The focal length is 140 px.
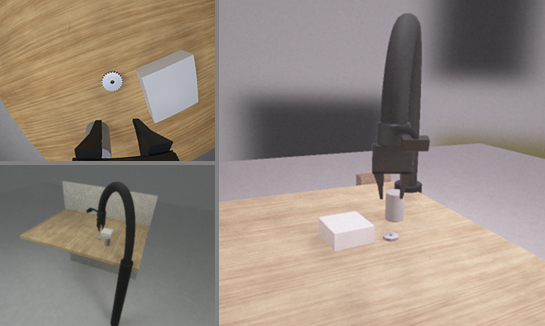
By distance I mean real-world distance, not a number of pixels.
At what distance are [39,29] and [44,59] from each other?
2.01 inches

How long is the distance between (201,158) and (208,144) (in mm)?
2338

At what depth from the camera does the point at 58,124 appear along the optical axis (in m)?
0.270

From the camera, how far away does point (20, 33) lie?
0.195 metres

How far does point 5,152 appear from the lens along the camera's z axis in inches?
60.36

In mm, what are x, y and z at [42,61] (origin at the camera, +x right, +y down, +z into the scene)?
(-108, -31, 217)

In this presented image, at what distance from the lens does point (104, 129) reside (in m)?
0.254

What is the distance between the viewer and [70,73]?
8.98 inches

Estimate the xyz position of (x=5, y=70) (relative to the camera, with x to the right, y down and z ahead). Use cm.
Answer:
(-19.3, -1.4, 21.8)

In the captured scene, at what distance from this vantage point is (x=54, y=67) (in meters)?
0.223

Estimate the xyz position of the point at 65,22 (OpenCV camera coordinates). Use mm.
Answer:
(-64, -88, 196)

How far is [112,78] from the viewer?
0.229 metres

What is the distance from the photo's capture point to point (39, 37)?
0.659ft

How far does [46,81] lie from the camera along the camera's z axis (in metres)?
0.231
